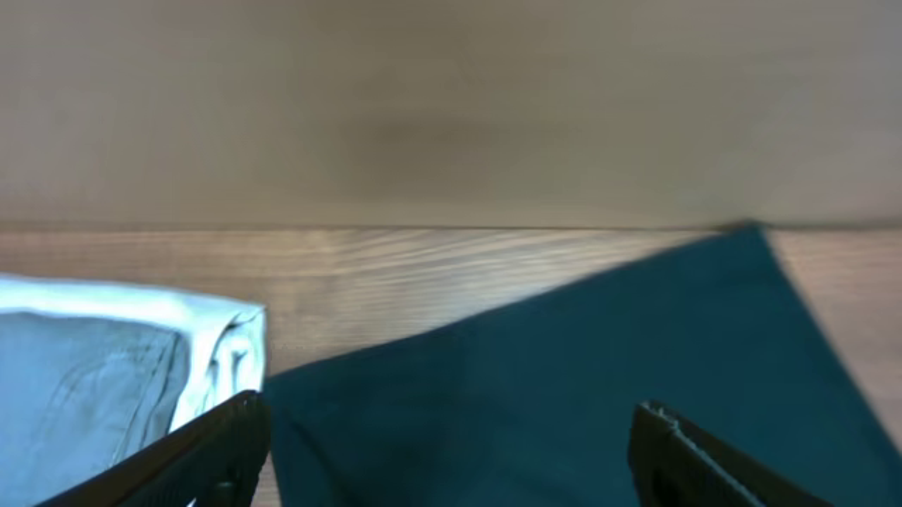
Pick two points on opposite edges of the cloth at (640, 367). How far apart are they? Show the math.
True span ≈ 46.2 cm
Edge pixels: (303, 367), (840, 367)
Span in the image = 840 - 303 = 537 px
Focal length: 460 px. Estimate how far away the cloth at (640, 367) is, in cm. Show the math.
Depth = focal length × true span / span in the image = 460 × 46.2 / 537 = 39.6 cm
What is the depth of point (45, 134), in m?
0.27
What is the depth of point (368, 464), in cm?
34.9
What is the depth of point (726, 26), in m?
0.21
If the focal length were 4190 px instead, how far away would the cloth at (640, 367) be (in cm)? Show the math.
Depth = focal length × true span / span in the image = 4190 × 46.2 / 537 = 360.5 cm
